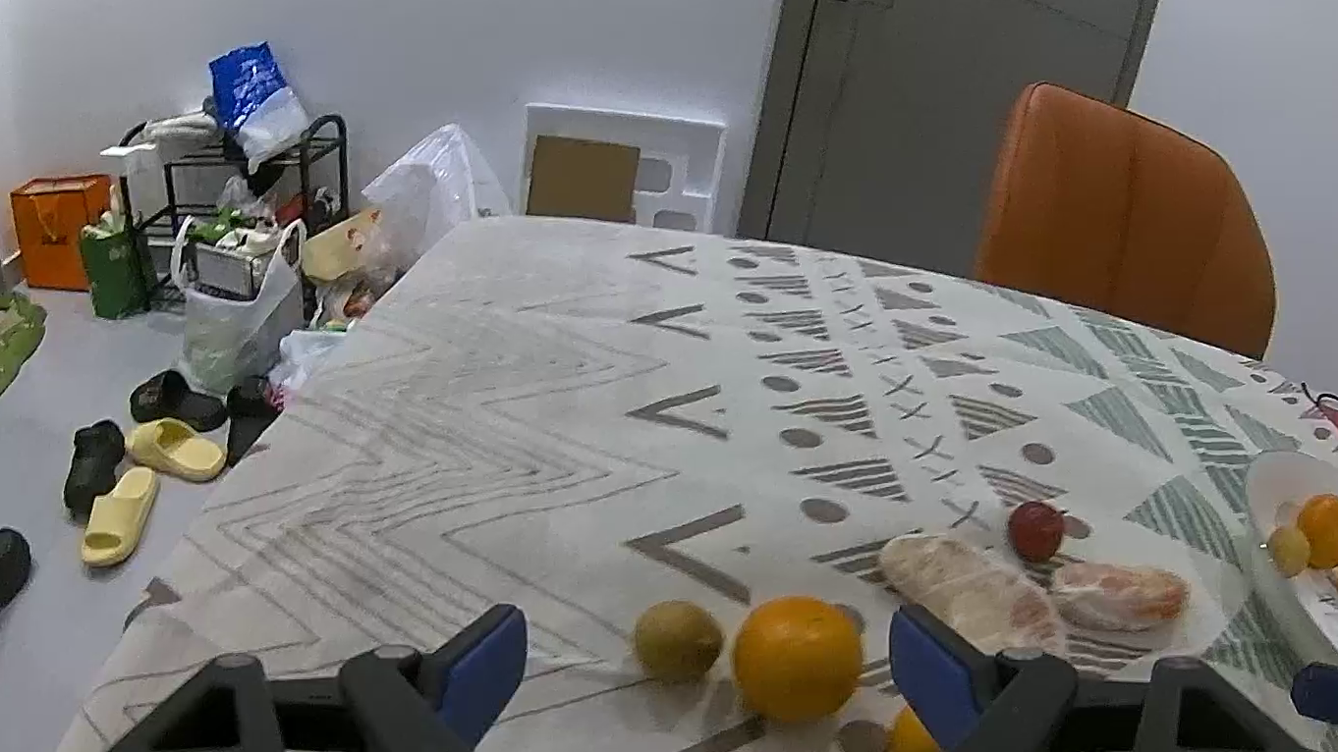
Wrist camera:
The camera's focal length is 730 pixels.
(1) To move the red fruit located at (x=1036, y=530) toward the middle of the image, do I slide it right or left?
Solution: Left.
(2) Suppose the greenish-brown fruit located at (x=678, y=640) stays put and the red fruit located at (x=1036, y=530) is blown toward it. Would the red fruit located at (x=1036, y=530) drift to the right in the photo?
Solution: No.
